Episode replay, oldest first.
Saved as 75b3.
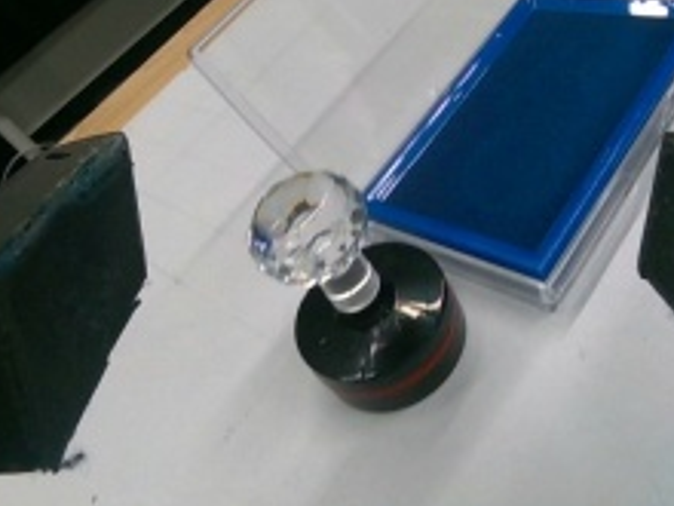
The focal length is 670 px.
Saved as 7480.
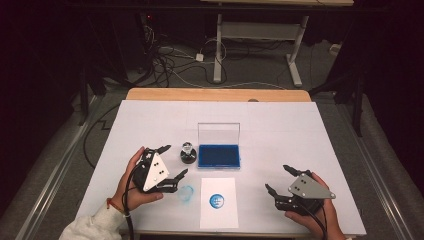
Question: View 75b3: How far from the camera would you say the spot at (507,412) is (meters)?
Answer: About 0.195 m

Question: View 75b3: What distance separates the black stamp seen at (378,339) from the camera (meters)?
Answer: About 0.202 m

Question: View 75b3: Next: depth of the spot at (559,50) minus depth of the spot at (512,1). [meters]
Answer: About -0.042 m

